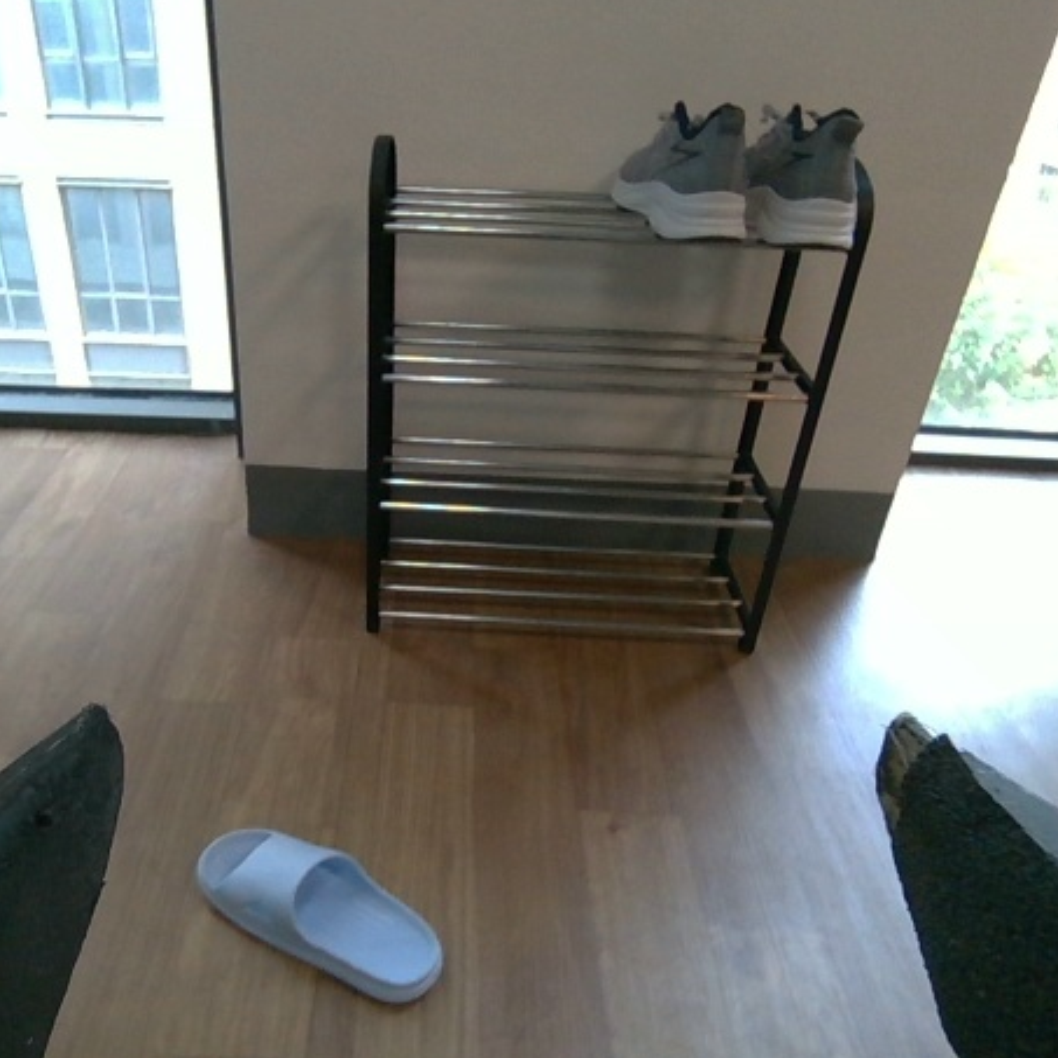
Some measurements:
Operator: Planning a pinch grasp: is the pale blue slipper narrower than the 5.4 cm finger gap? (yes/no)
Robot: No.
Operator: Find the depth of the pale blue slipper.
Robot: Approximately 75.9 cm.
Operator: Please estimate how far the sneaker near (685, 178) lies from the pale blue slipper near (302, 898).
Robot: Approximately 71.3 cm.
